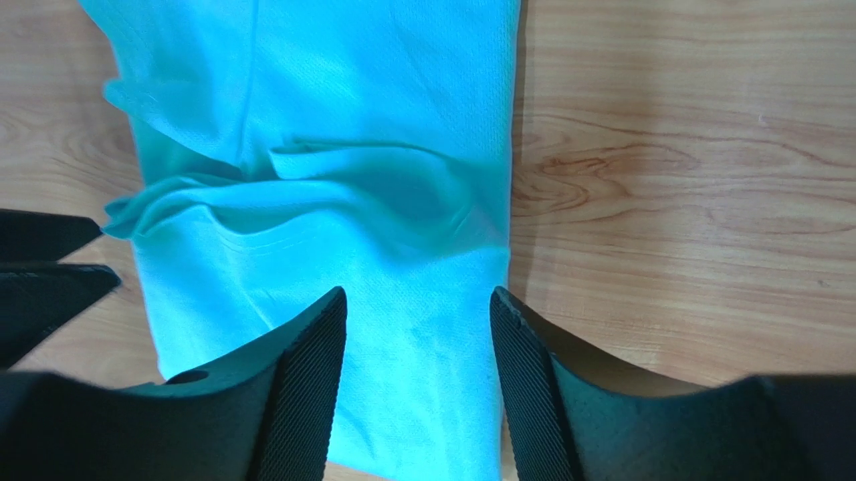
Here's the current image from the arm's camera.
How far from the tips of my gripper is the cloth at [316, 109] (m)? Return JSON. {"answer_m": 0.097}
